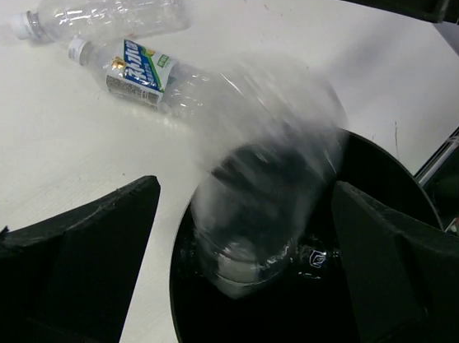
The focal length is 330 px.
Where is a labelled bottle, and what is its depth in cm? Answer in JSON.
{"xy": [96, 14], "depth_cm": 44.9}
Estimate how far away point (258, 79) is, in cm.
49.5
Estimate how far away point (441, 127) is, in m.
0.565
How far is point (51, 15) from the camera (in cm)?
43.2
